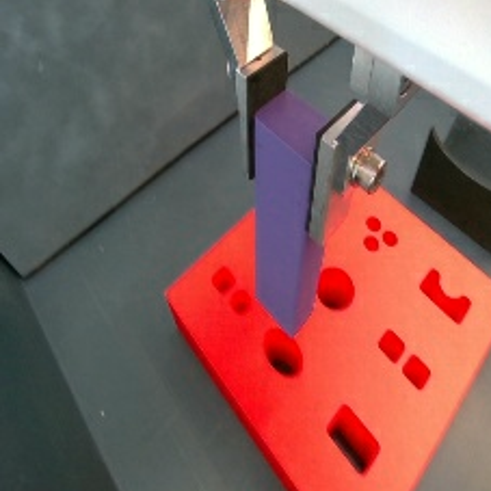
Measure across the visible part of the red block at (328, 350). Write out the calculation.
Physical size ≈ 22.5 cm
Edges: (255, 438), (428, 230)
Apparent size = √((428 - 255)² + (438 - 230)²) = 271 px
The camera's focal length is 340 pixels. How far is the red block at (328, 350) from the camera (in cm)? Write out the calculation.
Distance from the camera = focal length · physical size / apparent size = 340 · 22.5 / 271 = 28.2 cm
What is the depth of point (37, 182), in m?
0.38
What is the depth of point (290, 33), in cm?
52.6
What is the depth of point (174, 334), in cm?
34.9
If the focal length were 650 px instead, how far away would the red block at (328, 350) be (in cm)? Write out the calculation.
Distance from the camera = focal length · physical size / apparent size = 650 · 22.5 / 271 = 54.0 cm
